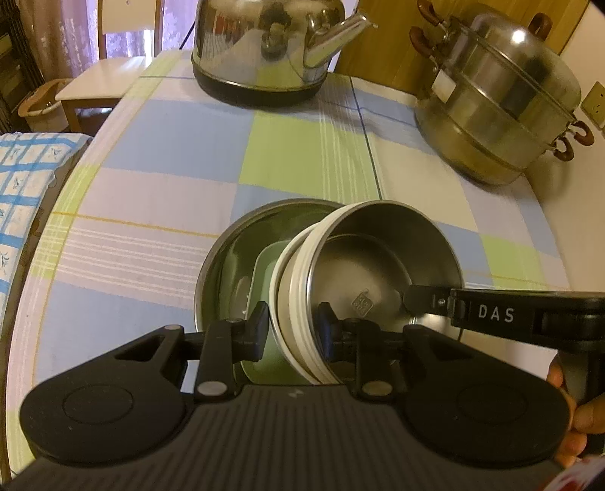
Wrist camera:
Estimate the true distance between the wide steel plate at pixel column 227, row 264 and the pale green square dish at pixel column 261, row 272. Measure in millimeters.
34 mm
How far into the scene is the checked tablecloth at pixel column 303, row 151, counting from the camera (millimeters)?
353 mm
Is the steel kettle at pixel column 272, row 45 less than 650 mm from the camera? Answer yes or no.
Yes
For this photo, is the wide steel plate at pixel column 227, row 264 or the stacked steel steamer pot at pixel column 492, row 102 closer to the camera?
The wide steel plate
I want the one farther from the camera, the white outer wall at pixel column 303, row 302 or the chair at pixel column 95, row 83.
The chair
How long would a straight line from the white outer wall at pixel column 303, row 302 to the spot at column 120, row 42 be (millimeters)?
1651 mm
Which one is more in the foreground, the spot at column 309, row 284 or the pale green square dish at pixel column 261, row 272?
The spot at column 309, row 284
